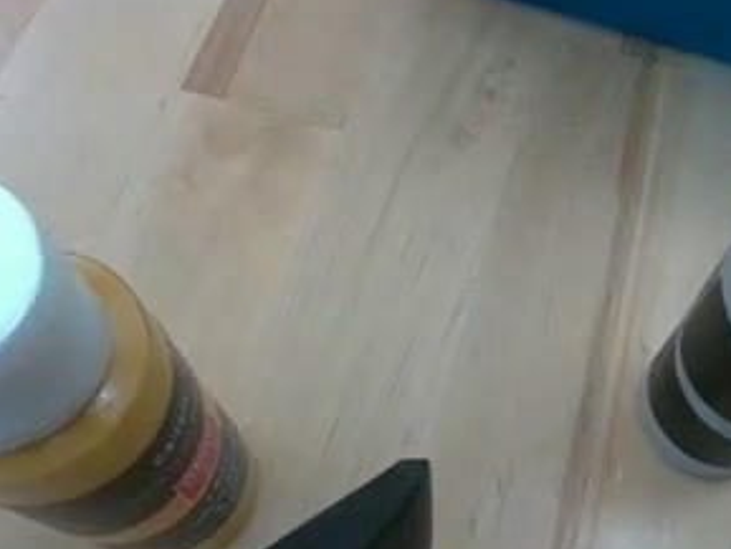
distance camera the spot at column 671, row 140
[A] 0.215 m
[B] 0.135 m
A
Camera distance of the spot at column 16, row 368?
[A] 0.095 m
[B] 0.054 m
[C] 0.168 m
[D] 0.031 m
A
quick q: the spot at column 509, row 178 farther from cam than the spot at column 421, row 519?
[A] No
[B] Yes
B
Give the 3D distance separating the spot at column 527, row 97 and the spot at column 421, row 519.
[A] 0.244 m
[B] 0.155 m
B
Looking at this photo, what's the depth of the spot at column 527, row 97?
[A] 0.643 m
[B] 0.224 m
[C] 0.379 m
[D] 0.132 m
B
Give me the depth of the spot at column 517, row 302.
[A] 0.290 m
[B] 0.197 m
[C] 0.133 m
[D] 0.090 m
B
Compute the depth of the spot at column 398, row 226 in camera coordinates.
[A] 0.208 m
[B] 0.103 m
A
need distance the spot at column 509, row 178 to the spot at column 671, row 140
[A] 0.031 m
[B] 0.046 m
B
